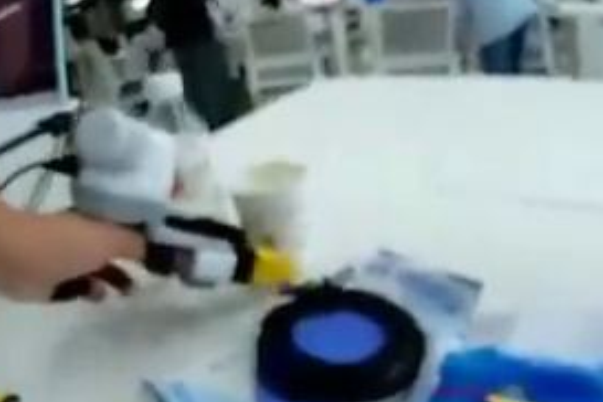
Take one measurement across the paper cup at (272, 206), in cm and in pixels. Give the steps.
Physical size ≈ 5.3 cm
Edge pixels: (234, 205), (300, 207)
Apparent size = sqrt((300 - 234)^2 + (207 - 205)^2) = 66 px
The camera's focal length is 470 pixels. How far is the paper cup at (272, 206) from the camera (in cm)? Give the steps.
Depth = focal length * physical size / apparent size = 470 * 5.3 / 66 = 37.7 cm
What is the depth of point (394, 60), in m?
2.451
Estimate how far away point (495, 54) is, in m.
2.244
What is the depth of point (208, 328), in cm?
35.3
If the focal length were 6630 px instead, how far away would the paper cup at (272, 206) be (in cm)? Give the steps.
Depth = focal length * physical size / apparent size = 6630 * 5.3 / 66 = 532.4 cm
